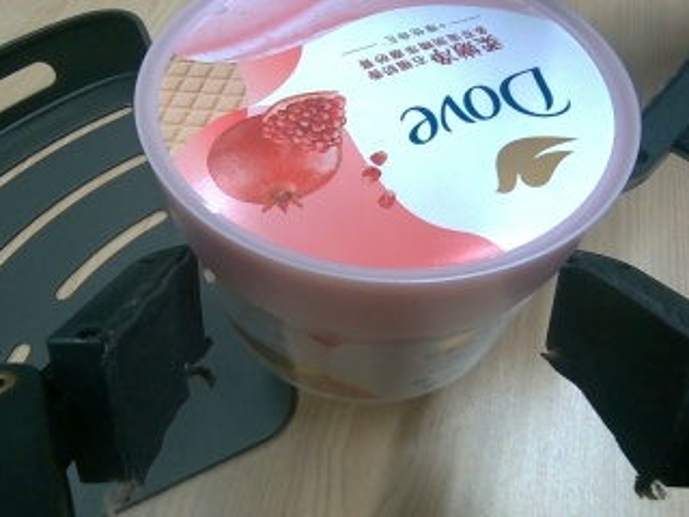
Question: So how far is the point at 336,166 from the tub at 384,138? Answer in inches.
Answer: 0.4 inches

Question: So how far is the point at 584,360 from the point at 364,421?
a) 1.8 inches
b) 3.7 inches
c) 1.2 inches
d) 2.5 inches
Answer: b

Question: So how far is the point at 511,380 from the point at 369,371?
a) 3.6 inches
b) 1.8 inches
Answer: a

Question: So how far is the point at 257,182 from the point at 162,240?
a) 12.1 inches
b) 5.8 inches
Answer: b

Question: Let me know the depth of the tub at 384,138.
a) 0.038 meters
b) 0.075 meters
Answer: b

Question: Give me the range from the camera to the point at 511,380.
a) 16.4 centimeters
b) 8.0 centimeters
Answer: a

